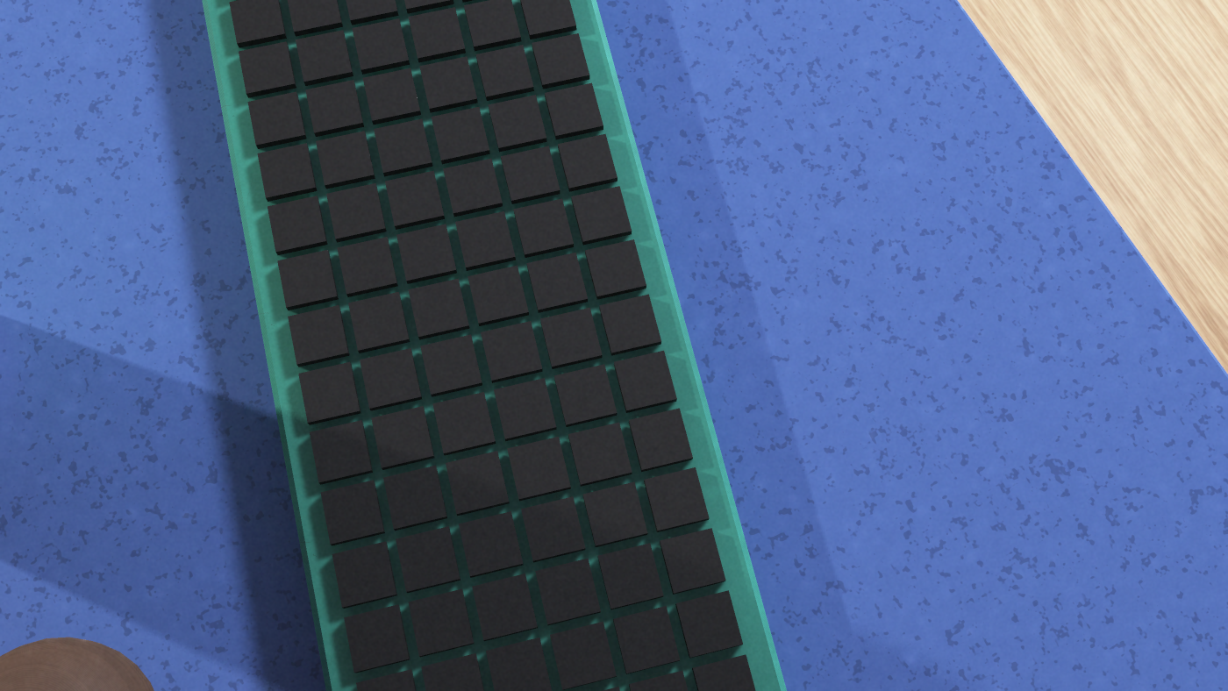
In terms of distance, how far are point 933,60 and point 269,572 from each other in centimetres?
28.0

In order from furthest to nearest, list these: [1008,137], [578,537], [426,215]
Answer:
[1008,137] > [426,215] > [578,537]

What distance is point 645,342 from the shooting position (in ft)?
1.386

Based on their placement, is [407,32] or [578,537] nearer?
[578,537]

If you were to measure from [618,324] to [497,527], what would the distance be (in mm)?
73

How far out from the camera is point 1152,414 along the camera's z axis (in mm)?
437

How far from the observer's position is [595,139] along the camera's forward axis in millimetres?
443

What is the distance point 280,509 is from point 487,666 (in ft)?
0.274

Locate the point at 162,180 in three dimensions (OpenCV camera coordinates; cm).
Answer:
(-15.0, -5.5, 45.4)

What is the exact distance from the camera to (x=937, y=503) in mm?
427

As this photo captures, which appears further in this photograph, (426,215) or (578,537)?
(426,215)

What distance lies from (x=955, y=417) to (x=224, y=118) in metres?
0.257

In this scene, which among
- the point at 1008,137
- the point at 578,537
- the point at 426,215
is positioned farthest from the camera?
the point at 1008,137

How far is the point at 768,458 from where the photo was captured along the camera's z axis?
43.0cm

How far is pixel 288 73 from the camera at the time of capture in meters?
0.447

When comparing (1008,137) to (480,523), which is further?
(1008,137)

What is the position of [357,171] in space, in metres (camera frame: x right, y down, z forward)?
(-0.083, -0.056, 0.438)

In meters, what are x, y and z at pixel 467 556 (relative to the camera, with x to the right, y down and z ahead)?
(-0.043, 0.062, 0.402)

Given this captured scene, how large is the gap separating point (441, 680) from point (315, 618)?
0.139ft

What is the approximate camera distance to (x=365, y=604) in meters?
0.400

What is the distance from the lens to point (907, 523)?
1.393 ft

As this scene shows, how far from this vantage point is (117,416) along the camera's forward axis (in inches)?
16.90

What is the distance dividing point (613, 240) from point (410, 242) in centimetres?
6.5
